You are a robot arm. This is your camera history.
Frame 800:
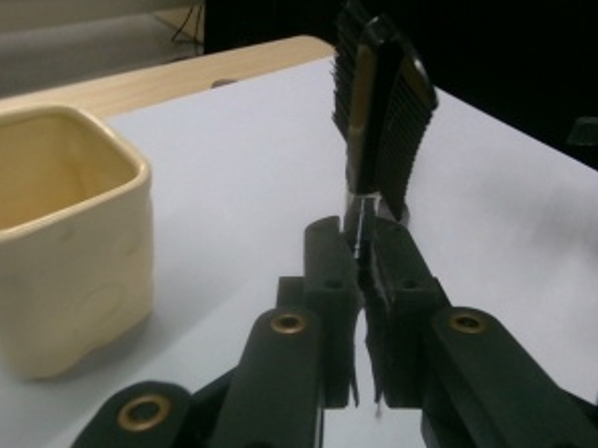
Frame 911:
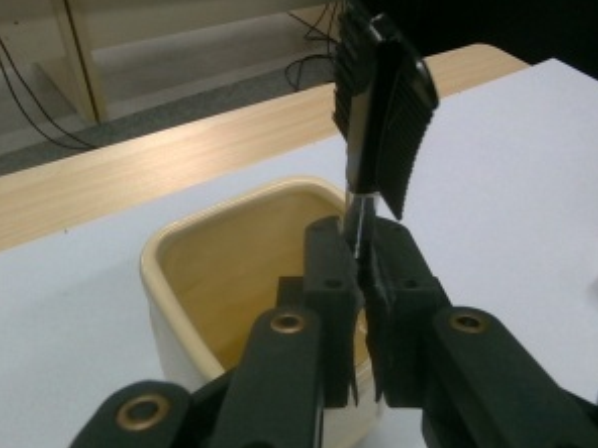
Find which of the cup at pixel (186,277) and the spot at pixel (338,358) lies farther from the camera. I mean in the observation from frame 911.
The cup at pixel (186,277).
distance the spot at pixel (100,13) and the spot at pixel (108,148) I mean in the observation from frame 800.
~1.57 m.
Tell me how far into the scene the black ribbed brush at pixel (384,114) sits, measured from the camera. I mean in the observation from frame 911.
~0.08 m.
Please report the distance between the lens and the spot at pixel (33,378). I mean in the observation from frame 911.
~0.22 m.
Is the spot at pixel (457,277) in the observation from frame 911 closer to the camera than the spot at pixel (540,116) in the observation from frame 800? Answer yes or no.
Yes.
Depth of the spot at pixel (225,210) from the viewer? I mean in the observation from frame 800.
~0.35 m.
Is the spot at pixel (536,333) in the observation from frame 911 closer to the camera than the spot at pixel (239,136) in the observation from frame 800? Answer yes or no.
Yes.
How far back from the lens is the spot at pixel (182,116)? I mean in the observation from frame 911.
~1.55 m.
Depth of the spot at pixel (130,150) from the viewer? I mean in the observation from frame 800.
~0.21 m.
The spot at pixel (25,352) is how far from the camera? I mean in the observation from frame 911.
~0.23 m.
